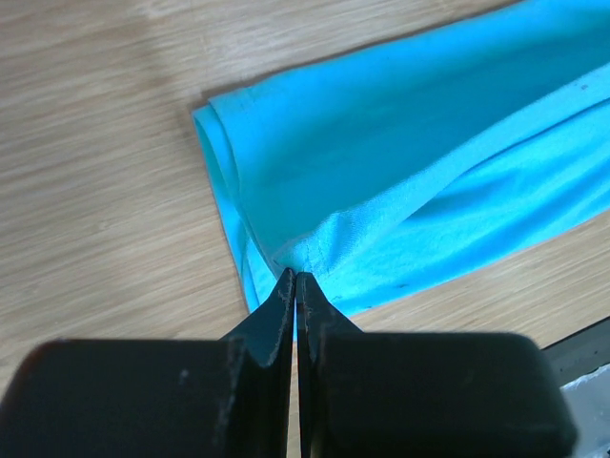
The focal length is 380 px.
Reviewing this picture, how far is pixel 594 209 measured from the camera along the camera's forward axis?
305 mm

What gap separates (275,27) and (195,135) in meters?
0.064

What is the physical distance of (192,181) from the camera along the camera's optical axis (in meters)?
0.197

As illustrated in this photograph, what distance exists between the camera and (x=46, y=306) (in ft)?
0.670

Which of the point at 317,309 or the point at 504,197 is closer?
the point at 317,309

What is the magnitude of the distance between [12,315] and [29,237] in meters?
0.051

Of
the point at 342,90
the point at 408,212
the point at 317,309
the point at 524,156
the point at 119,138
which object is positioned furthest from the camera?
the point at 524,156

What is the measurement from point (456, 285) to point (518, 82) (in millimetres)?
166

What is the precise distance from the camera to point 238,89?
181 mm

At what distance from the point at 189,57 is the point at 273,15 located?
0.043 meters

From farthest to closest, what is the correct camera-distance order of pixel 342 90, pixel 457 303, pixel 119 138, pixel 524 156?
pixel 457 303 → pixel 524 156 → pixel 342 90 → pixel 119 138

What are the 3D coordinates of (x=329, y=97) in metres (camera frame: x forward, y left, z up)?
(0.197, -0.012, 0.070)

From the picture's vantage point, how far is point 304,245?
162 millimetres

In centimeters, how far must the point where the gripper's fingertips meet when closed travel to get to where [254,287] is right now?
9.4

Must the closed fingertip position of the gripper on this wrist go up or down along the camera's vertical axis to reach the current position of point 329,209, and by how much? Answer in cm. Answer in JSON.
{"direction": "up", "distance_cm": 3.0}

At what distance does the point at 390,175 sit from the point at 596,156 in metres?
0.180

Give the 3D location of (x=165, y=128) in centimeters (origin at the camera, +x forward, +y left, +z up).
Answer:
(17.9, 6.8, 4.9)

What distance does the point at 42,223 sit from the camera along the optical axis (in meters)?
0.182

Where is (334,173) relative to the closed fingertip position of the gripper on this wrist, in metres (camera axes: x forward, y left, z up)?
(0.060, -0.019, 0.050)

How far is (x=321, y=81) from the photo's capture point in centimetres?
19.1

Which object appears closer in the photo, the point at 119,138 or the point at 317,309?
the point at 317,309

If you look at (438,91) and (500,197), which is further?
(500,197)

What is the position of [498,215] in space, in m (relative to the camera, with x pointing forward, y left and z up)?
(0.272, -0.141, 0.012)

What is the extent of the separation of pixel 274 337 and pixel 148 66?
0.141 metres

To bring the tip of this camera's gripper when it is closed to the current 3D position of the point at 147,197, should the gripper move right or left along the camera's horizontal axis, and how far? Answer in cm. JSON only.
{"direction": "left", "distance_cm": 7.9}

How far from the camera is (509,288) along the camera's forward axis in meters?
0.350

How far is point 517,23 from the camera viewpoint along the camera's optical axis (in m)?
0.210
